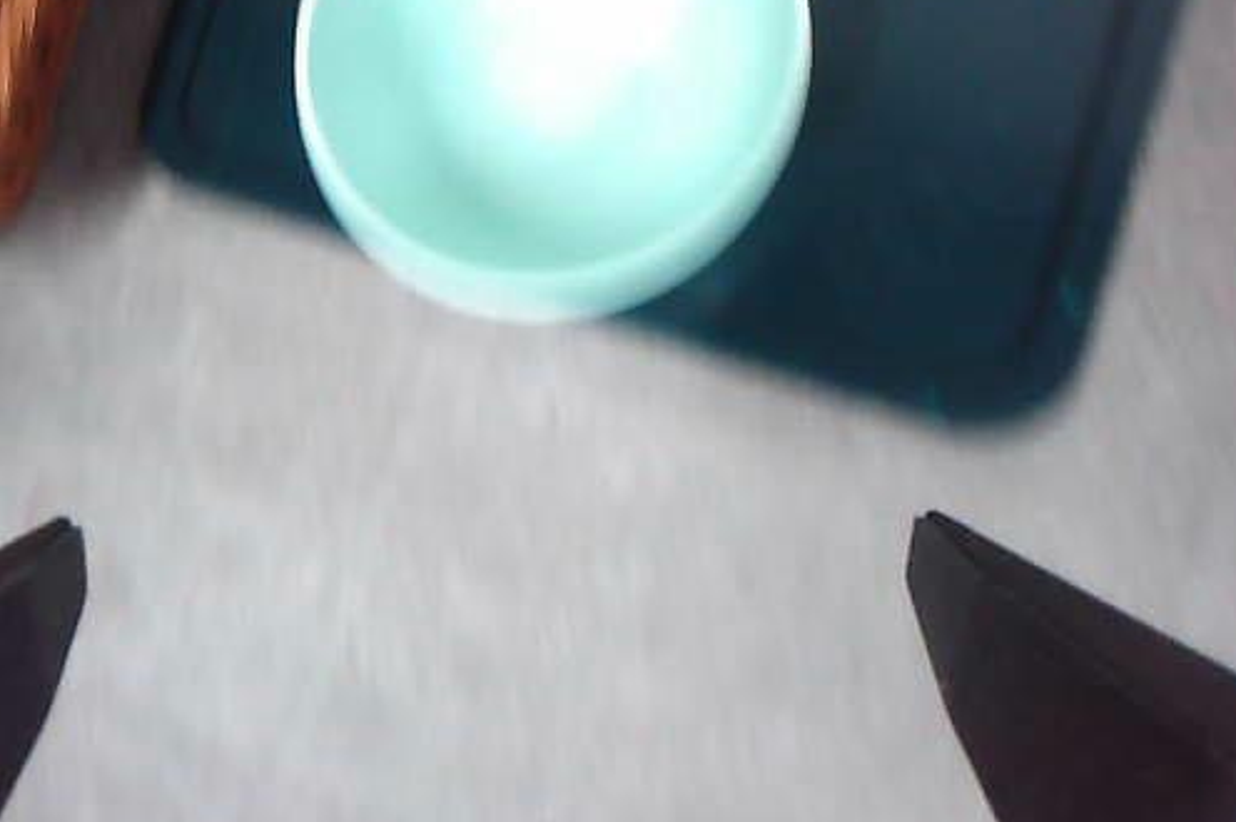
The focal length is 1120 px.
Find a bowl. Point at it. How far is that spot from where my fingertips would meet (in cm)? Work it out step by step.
Where the fingertips would meet: at (504, 552), depth ≈ 12.3 cm
Bowl: at (551, 38), depth ≈ 31.4 cm
Forward = object depth - fingertip depth = 31.4 - 12.3 = 19.1 cm
Right of the fingertips ≈ 1.5 cm
Down from the fingertips ≈ -9.8 cm
Distance = sqrt(forward^2 + right^2 + down^2) = sqrt(19.1^2 + 1.5^2 + (-9.8)^2) = 21.5 cm
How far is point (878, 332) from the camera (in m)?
0.29
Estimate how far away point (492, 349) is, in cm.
31.5
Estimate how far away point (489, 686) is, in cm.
30.3
